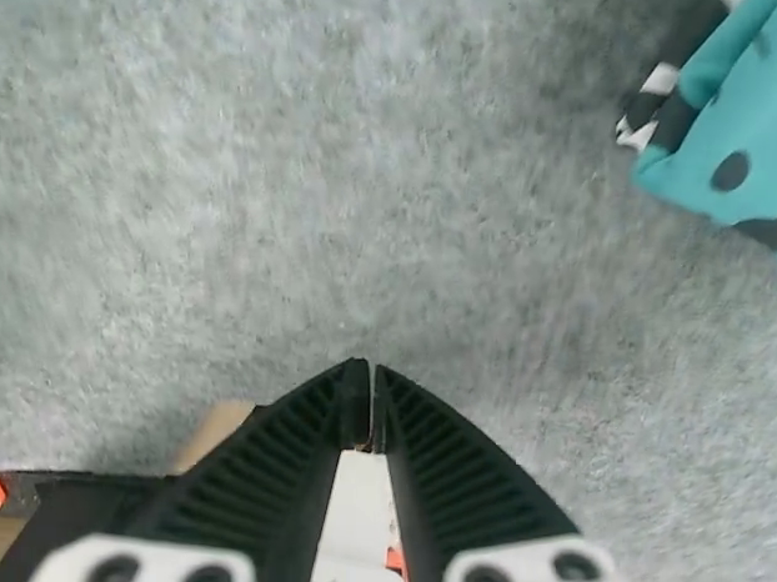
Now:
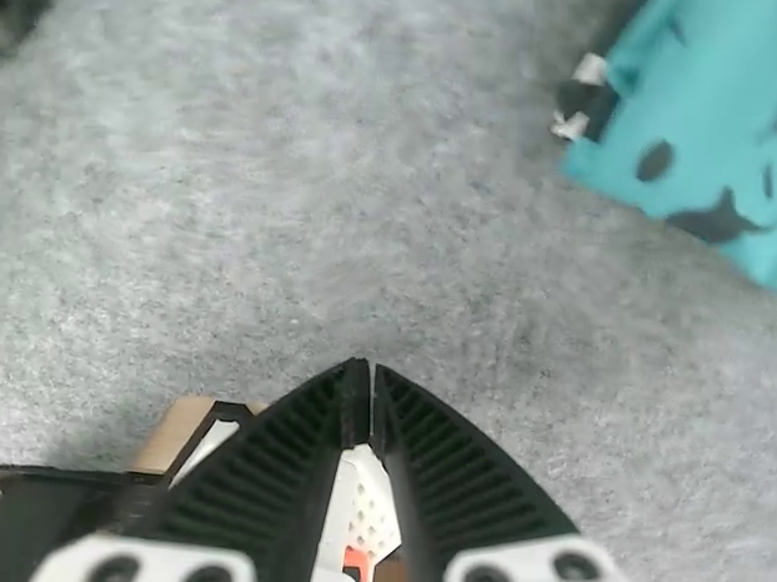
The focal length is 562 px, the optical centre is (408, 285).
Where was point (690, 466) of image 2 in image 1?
[731, 464]
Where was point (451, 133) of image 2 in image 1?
[513, 140]
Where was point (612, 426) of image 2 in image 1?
[658, 426]
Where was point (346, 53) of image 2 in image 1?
[408, 59]
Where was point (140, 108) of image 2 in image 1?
[196, 114]
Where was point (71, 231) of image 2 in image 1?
[121, 238]
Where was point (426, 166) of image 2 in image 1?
[486, 173]
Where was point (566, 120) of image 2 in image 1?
[632, 129]
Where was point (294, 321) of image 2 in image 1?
[341, 326]
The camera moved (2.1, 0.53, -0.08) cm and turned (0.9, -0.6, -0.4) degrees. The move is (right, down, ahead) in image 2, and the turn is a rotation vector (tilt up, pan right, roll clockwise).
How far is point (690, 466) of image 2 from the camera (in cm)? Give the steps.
Match in image 1: (731, 464)
Lens distortion: small
Corrected for the turn = (731, 464) rotated by (-0.9, 0.6, 0.4) degrees = (739, 477)
Parallax in x = 739 − 690 = 49 px
Pixels from centre = 739 − 408 = 331 px
Depth = (focal length × move right − pixels from centre × move ahead) ÷ parallax = (562 × 2.1 − 331 × (-0.08)) ÷ 49 = (1180.2 − (-26.48)) ÷ 49 = 1206.68 ÷ 49 = 24.6 cm
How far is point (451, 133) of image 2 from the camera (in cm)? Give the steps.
Match in image 1: (513, 140)
Lens distortion: small
Corrected for the turn = (513, 140) rotated by (-0.9, 0.6, 0.4) degrees = (520, 150)
Parallax in x = 520 − 451 = 69 px
Pixels from centre = 520 − 408 = 112 px
Depth = (focal length × move right − pixels from centre × move ahead) ÷ parallax = (562 × 2.1 − 112 × (-0.08)) ÷ 69 = (1180.2 − (-8.96)) ÷ 69 = 1189.16 ÷ 69 = 17.2 cm
